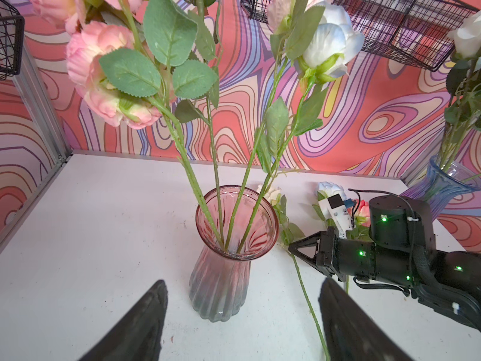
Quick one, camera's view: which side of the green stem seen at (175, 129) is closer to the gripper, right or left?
Right.
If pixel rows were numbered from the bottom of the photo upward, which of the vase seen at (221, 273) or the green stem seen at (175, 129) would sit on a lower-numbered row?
The vase.
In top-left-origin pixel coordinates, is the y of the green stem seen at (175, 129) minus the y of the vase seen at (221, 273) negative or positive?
Negative.
